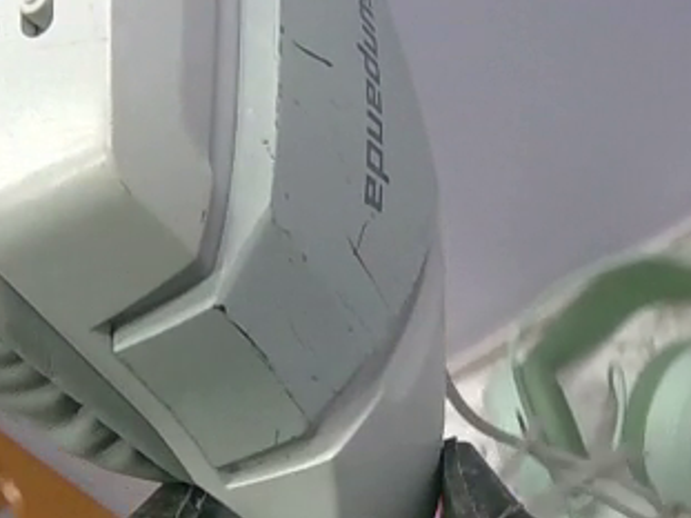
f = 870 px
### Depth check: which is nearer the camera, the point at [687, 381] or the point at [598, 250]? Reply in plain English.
That would be the point at [687, 381].

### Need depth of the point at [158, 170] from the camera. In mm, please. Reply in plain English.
It's 87 millimeters away.

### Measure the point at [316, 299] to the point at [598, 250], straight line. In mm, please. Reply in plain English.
About 652 millimeters, straight-line.

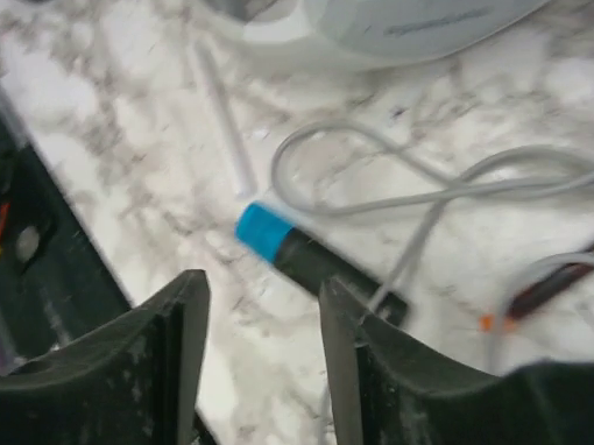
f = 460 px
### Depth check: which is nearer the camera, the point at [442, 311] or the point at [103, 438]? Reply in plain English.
That would be the point at [103, 438].

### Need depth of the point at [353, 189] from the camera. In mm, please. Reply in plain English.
It's 248 millimeters away.

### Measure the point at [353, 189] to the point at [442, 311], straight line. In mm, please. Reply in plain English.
About 77 millimeters, straight-line.

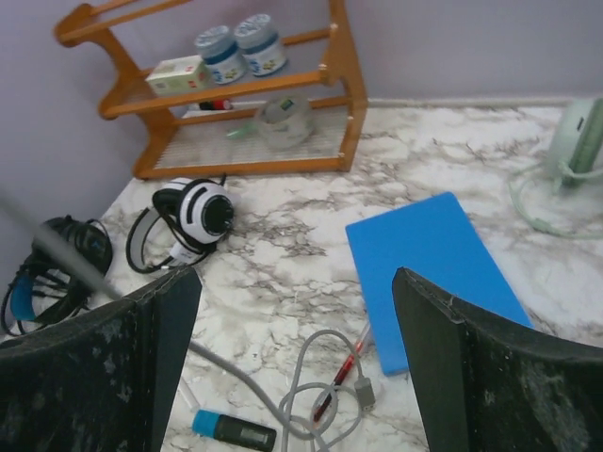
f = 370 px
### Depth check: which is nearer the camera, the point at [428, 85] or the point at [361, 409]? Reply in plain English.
That would be the point at [361, 409].

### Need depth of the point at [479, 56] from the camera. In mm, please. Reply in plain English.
It's 573 millimeters away.

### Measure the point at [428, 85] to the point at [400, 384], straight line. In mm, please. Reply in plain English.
About 503 millimeters, straight-line.

